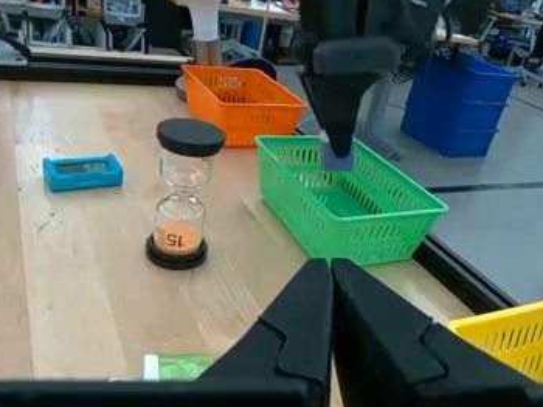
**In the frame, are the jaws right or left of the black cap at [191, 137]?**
right

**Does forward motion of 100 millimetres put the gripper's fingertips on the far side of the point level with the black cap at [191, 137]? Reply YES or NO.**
NO

